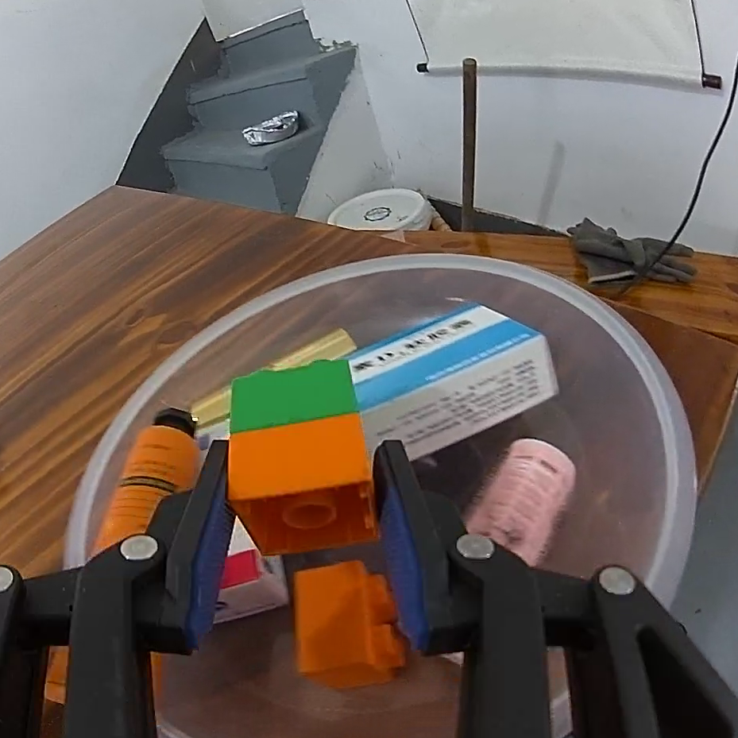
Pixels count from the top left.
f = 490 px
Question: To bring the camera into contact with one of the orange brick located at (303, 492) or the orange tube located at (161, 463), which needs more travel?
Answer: the orange tube

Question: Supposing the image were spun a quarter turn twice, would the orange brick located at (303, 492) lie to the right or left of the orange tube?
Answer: left

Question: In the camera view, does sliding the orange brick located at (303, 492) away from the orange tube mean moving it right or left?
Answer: right

